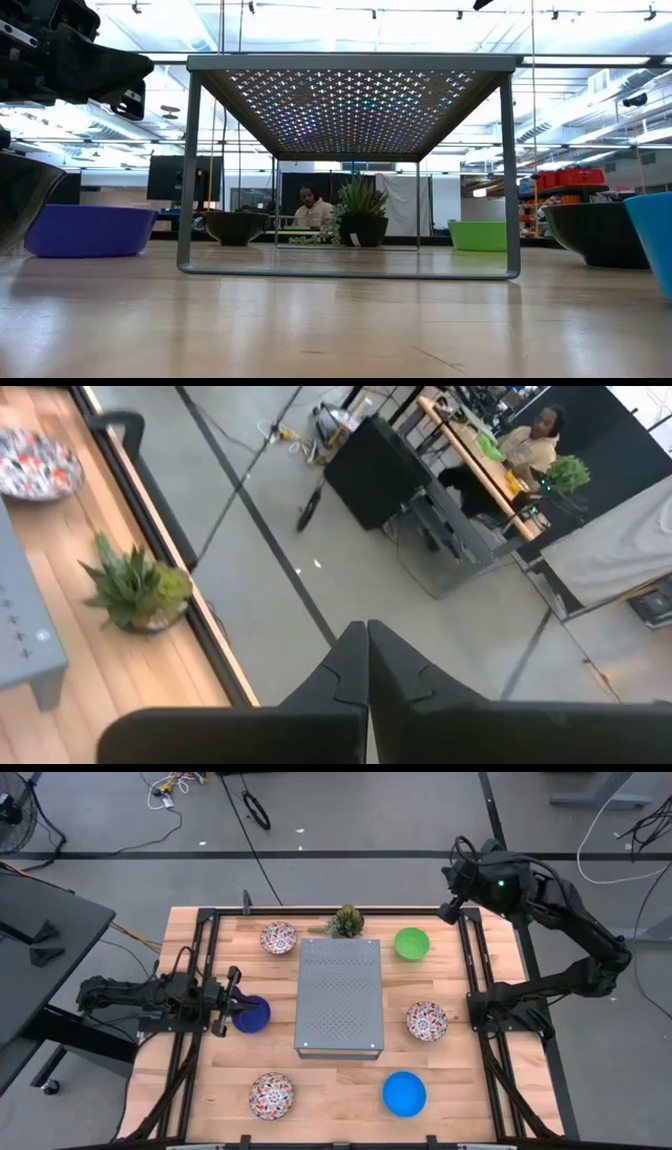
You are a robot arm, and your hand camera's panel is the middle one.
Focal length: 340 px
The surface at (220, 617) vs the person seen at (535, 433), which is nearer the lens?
The surface at (220, 617)
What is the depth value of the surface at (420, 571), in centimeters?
279.7 centimeters
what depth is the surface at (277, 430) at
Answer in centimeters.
264.8 centimeters
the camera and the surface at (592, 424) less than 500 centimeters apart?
Yes
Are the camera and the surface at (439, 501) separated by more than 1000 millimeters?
Yes
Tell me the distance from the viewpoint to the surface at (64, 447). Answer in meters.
0.504 meters
